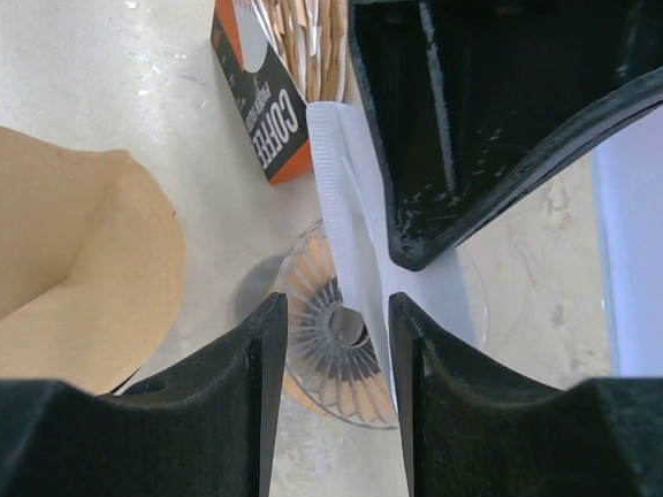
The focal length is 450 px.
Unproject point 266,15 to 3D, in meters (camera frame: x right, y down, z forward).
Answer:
(-0.038, -0.138, 0.268)

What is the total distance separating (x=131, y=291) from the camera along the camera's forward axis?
17.2cm

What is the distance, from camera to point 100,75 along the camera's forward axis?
0.351m

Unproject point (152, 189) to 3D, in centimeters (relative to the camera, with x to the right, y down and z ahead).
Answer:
(-6.2, -2.0, 15.7)

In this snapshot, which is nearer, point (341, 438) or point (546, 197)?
point (341, 438)

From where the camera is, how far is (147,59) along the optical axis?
1.193 ft

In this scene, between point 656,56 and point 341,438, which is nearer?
point 656,56

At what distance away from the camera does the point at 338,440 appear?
0.389m

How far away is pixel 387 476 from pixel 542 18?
0.402 m

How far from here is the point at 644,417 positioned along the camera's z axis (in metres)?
0.032

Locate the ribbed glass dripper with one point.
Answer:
(325, 374)

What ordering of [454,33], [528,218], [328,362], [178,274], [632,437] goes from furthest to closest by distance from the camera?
1. [528,218]
2. [328,362]
3. [178,274]
4. [454,33]
5. [632,437]

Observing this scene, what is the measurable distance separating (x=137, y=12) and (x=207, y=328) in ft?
0.852

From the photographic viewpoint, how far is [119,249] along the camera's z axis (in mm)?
182

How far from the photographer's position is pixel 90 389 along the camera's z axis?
139 mm

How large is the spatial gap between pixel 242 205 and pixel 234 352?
0.296 meters

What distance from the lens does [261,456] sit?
3.91 inches
